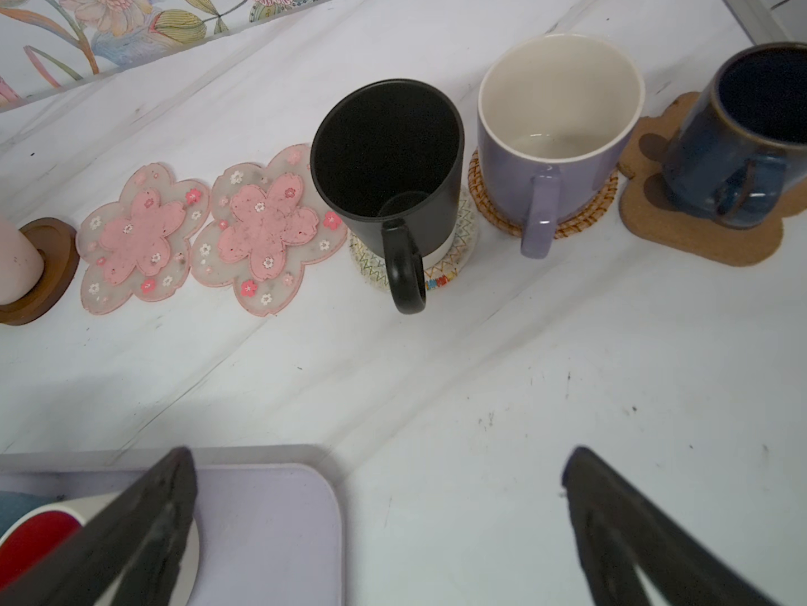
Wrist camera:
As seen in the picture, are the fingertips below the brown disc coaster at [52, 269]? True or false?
True.
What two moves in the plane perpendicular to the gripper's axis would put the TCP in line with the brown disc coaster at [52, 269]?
It's 32.3 cm to the left and 9.6 cm down.
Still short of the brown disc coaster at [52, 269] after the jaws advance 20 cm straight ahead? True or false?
true
